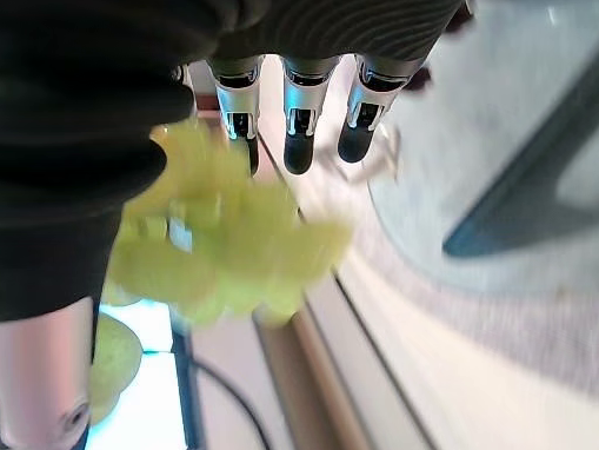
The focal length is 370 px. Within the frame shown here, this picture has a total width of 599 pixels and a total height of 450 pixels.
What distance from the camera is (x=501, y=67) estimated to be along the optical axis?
58.4cm

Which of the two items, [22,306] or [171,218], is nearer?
[22,306]

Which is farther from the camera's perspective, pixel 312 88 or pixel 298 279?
pixel 312 88

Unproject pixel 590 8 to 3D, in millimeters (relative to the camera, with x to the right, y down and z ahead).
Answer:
(334, -247, 471)

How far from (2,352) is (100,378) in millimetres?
84

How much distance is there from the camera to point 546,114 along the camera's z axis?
1.732 ft

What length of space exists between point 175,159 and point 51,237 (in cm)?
6.3

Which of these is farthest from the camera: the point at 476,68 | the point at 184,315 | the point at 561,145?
the point at 476,68

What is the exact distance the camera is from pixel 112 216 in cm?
6.2

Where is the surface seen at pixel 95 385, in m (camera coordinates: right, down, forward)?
(-0.072, 0.057, 0.125)

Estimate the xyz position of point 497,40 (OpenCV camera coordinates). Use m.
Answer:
(0.287, -0.265, 0.590)

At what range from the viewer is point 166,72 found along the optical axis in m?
0.061

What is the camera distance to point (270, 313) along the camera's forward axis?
117 mm

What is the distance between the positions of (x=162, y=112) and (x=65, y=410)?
0.059 m

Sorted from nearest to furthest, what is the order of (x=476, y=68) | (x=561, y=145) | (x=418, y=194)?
(x=561, y=145) < (x=476, y=68) < (x=418, y=194)

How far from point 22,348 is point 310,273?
0.076 m

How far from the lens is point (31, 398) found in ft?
0.205

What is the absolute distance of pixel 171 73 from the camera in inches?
2.45

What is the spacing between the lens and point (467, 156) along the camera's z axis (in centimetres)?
65.7

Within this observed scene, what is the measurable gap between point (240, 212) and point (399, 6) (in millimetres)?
64

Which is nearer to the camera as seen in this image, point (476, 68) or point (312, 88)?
point (312, 88)

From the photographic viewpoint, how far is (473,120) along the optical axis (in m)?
0.638

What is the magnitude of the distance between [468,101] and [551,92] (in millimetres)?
130
